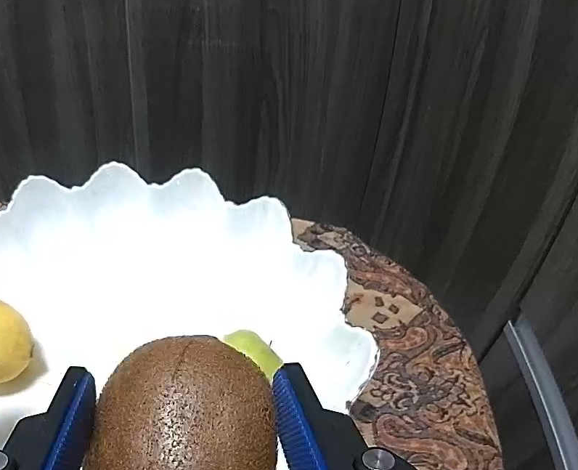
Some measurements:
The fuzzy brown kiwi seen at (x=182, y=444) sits 91 millimeters from the camera.
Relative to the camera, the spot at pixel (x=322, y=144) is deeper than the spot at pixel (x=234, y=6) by 157 millimeters.
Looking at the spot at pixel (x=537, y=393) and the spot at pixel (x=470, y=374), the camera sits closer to the spot at pixel (x=470, y=374).
